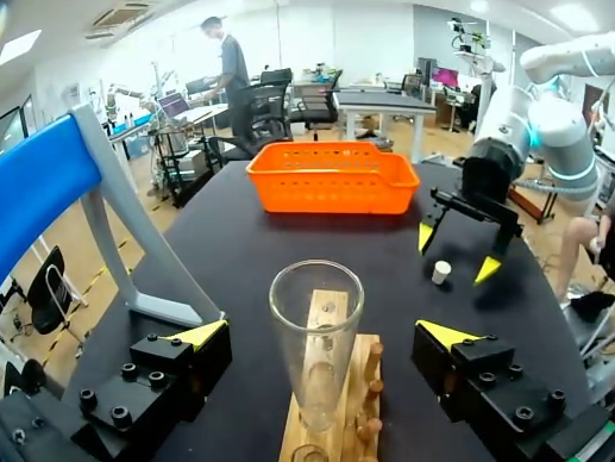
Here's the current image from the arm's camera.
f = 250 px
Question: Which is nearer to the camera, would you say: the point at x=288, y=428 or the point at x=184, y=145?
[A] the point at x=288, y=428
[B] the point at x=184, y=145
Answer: A

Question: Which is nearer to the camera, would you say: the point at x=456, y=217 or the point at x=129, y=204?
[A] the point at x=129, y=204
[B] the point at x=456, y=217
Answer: A

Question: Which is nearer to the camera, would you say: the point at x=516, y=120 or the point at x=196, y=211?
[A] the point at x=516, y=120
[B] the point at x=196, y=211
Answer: A

